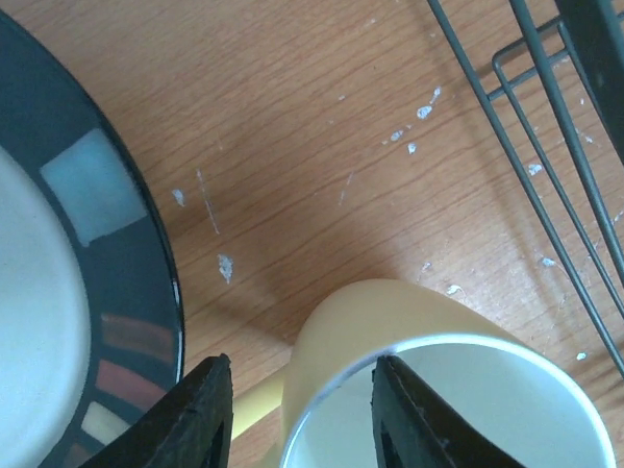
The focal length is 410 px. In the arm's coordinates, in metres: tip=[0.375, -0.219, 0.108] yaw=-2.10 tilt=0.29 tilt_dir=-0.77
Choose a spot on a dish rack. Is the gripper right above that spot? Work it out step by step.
Dish rack: pixel (588, 23)
Going straight down, the gripper lands at: (287, 276)
Gap right in the picture: about 0.049 m
Gap up in the picture: about 0.074 m
Picture right, in the arm's axes = (cos(yaw), sin(yaw)) = (cos(-2.10), sin(-2.10)) = (-0.505, -0.863)
Picture up, in the arm's axes = (-sin(yaw), cos(yaw)) = (0.863, -0.505)
Move = gap right * picture right + gap up * picture up = 0.049 * (-0.505, -0.863) + 0.074 * (0.863, -0.505) = (0.039, -0.080) m
Target = tip + move = (0.375, -0.219) + (0.039, -0.080) = (0.414, -0.299) m
Length of the move = sqrt(0.039^2 + (-0.080)^2) = 0.089 m
Lined up (within 0.02 m)? 0.089 >= 0.02, so no
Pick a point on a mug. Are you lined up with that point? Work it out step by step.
Mug: pixel (509, 392)
Going straight down, the gripper lands at: (287, 276)
Gap right in the picture: about 0.073 m
Gap up in the picture: about -0.026 m
Picture right, in the arm's axes = (cos(yaw), sin(yaw)) = (cos(-2.10), sin(-2.10)) = (-0.505, -0.863)
Picture up, in the arm's axes = (-sin(yaw), cos(yaw)) = (0.863, -0.505)
Move = gap right * picture right + gap up * picture up = 0.073 * (-0.505, -0.863) + (-0.026) * (0.863, -0.505) = (-0.059, -0.050) m
Target = tip + move = (0.375, -0.219) + (-0.059, -0.050) = (0.316, -0.269) m
Length of the move = sqrt((-0.059)^2 + (-0.050)^2) = 0.077 m
Lined up (within 0.02 m)? 0.077 >= 0.02, so no
